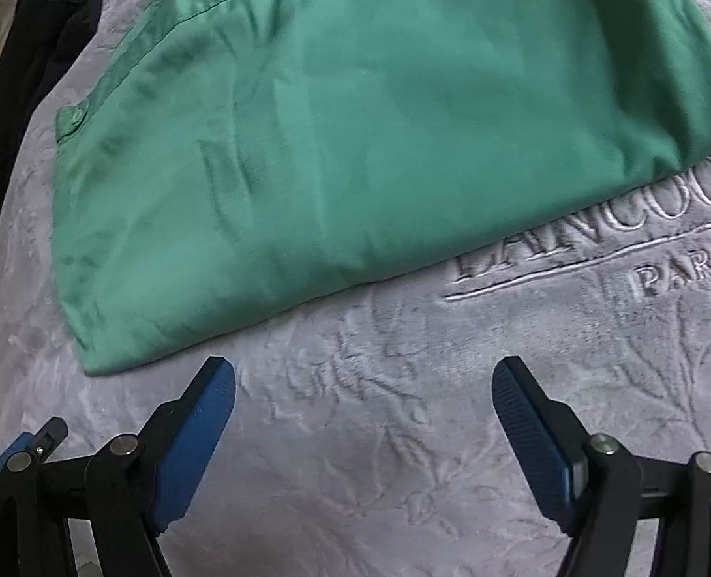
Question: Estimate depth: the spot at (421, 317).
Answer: Approx. 0.184 metres

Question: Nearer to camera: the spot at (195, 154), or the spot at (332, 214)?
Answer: The spot at (332, 214)

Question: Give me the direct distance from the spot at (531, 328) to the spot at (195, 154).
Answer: Approx. 0.208 metres

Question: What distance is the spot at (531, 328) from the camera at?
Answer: Approx. 0.158 metres

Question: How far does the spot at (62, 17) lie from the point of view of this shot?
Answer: Approx. 0.324 metres

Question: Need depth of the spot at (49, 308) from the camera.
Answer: Approx. 0.358 metres

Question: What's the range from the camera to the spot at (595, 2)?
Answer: Approx. 0.135 metres

